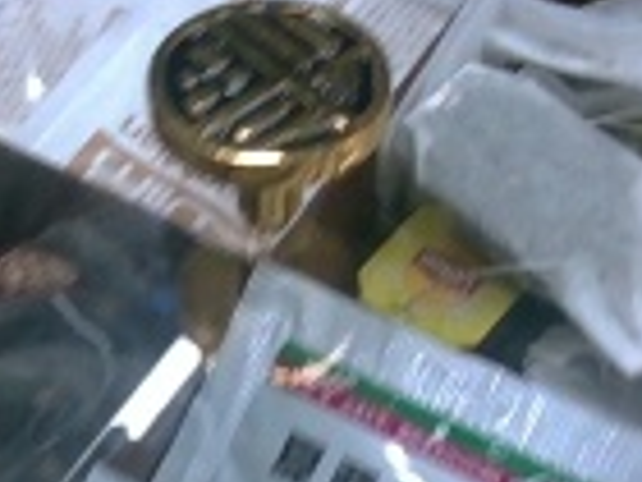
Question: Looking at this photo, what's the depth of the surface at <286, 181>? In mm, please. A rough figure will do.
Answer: 128

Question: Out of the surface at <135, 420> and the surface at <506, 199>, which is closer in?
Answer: surface at <135, 420>

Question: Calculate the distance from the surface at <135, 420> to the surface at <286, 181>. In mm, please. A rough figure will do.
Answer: 48

